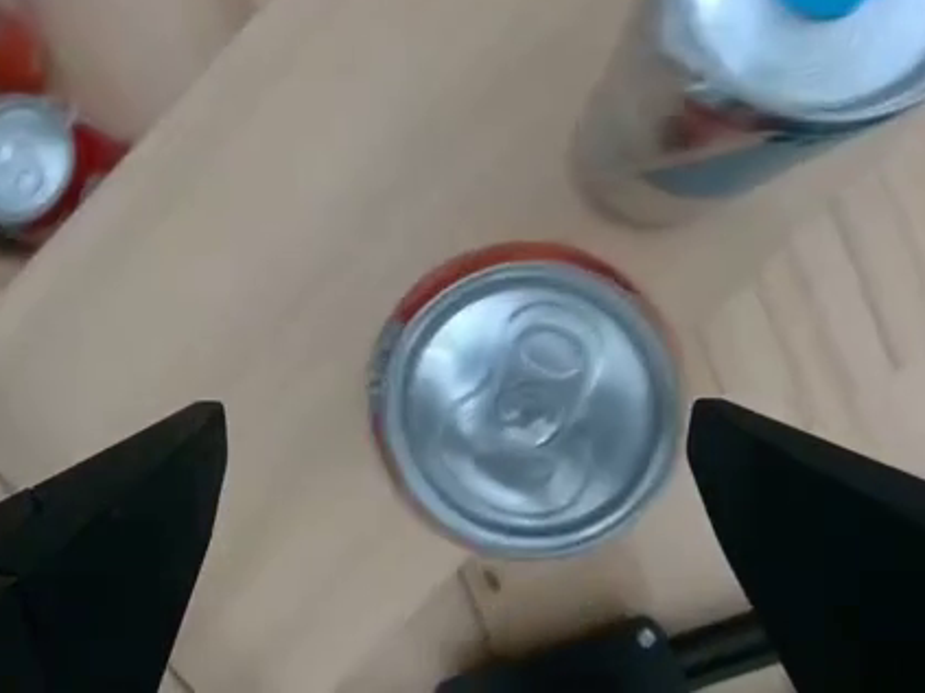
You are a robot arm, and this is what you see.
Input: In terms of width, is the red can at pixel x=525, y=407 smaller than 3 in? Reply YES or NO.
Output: YES
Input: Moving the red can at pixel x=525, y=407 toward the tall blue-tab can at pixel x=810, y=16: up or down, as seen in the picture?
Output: up
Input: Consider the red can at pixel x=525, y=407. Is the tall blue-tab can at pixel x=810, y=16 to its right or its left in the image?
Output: right
